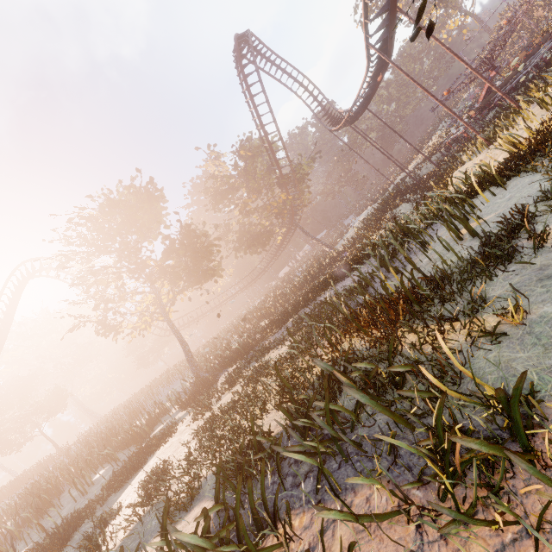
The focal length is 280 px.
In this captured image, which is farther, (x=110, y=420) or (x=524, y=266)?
(x=110, y=420)

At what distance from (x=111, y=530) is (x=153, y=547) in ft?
11.8

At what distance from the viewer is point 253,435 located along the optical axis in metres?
4.78

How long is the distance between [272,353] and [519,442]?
10.5 m

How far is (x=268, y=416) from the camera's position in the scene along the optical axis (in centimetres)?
659

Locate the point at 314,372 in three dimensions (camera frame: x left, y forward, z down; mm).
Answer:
(-947, 6812, 2374)

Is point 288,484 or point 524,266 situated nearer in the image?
point 288,484

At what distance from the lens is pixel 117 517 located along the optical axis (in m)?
7.92

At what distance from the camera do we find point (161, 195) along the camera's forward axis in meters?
21.0

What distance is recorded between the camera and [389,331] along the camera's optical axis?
5.23 m

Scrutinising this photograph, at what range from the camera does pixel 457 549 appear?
1926 millimetres

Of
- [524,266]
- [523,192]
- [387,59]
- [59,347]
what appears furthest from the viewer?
[59,347]

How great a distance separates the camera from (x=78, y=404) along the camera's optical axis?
4794 cm

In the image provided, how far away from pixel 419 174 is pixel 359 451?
33011 millimetres

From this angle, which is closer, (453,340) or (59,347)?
(453,340)

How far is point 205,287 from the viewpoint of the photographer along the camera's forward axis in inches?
2574

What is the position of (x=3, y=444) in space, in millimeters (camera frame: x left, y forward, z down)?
(32825, 33188, 20275)

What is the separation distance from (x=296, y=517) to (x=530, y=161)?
9860mm

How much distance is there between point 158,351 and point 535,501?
2137 inches

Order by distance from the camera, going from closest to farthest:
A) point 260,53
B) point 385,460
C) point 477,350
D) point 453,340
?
point 385,460
point 477,350
point 453,340
point 260,53

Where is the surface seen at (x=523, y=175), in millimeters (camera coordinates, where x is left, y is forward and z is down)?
(-6552, 7293, -2655)

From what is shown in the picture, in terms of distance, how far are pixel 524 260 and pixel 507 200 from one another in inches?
134

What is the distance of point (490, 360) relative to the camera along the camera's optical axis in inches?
125
